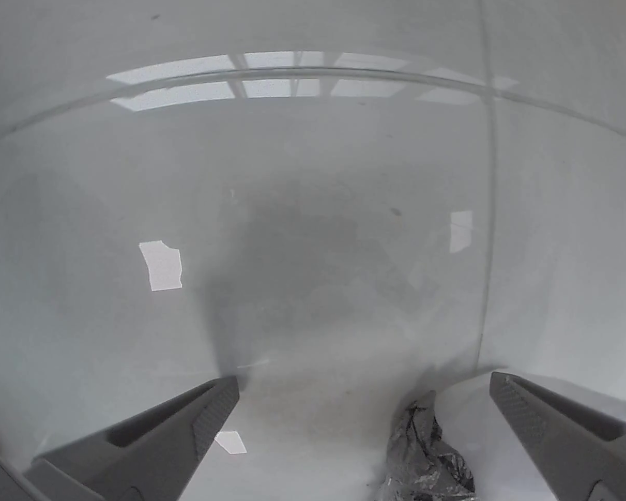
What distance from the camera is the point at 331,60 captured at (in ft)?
0.271

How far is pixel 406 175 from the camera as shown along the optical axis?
0.094 meters

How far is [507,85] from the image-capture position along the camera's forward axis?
8.8 cm

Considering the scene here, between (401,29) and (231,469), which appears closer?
(401,29)

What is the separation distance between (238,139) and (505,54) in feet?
0.401

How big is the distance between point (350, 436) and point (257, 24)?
179 millimetres

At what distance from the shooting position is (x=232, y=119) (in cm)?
8.4

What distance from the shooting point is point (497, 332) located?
11.4 centimetres

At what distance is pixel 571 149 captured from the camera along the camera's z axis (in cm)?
9.7

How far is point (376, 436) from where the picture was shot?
118 millimetres

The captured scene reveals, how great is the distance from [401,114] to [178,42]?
0.279 feet

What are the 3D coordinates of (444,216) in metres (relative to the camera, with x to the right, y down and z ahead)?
(0.053, -0.014, 0.099)

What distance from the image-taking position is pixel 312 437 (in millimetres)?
115

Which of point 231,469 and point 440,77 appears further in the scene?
point 231,469

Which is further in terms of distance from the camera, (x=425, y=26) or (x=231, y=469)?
(x=231, y=469)

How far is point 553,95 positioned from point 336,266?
141mm

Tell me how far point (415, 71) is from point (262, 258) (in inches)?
3.58

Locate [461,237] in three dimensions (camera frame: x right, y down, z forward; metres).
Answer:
(0.062, -0.005, 0.101)

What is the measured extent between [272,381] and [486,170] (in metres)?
0.128

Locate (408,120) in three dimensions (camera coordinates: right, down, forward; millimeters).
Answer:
(34, -49, 89)

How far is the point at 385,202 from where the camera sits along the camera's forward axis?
0.312ft
